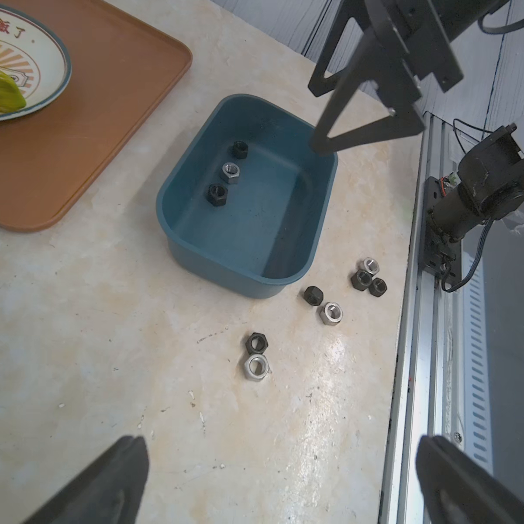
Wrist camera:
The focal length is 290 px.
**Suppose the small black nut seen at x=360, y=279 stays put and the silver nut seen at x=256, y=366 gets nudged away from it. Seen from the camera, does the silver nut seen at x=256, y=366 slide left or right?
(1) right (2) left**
2

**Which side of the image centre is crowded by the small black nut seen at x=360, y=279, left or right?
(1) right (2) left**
1

